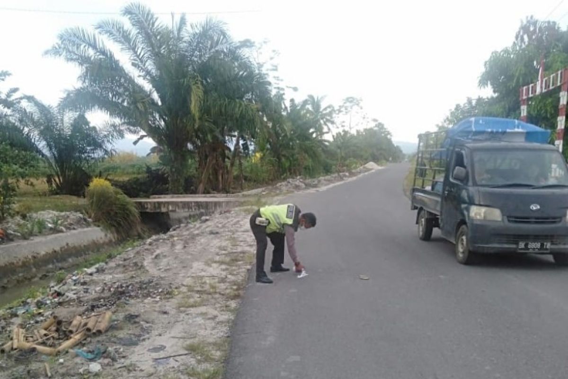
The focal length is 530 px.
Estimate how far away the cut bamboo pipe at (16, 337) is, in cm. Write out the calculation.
Edge pixels: (16, 326), (16, 349)
Actual size ≈ 23.4 cm
Size in pixels = 349 − 326 = 23 px
Distance from the camera = focal length × actual size / size in pixels = 530 × 23.4 / 23 = 539.2 cm
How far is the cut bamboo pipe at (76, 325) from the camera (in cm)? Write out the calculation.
Edge pixels: (81, 316), (70, 332)
Actual size ≈ 20.1 cm
Size in pixels = √((81 − 70)² + (332 − 316)²) = 19 px
Distance from the camera = focal length × actual size / size in pixels = 530 × 20.1 / 19 = 560.7 cm
